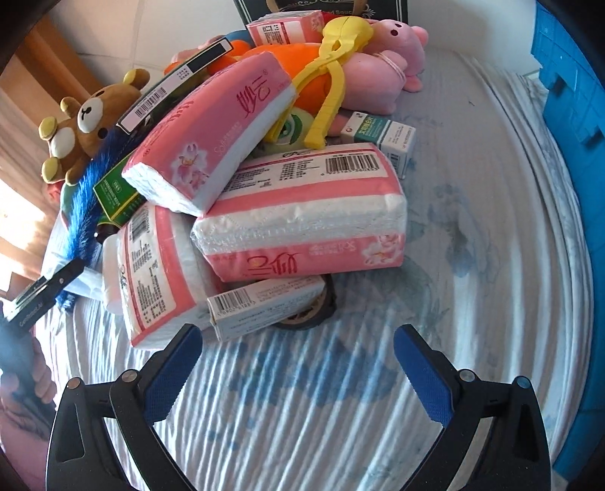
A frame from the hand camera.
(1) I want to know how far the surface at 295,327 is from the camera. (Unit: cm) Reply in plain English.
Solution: From the lens, the surface at 295,327 is about 15.0 cm away.
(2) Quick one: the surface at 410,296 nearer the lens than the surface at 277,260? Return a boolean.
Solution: False
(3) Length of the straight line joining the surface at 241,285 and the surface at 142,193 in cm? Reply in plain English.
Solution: Taking depth into account, the surface at 241,285 and the surface at 142,193 are 10.5 cm apart.
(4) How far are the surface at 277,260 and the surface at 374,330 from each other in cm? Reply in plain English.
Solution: Between the surface at 277,260 and the surface at 374,330, the distance is 8.0 cm.
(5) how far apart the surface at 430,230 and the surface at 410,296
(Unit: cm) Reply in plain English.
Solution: The estimated distance from the surface at 410,296 to the surface at 430,230 is 5.4 cm.
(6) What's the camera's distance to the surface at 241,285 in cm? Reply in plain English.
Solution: In camera coordinates, the surface at 241,285 has a depth of 14.5 cm.
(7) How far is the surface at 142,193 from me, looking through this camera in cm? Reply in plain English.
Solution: The surface at 142,193 sits 14.3 cm from the camera.
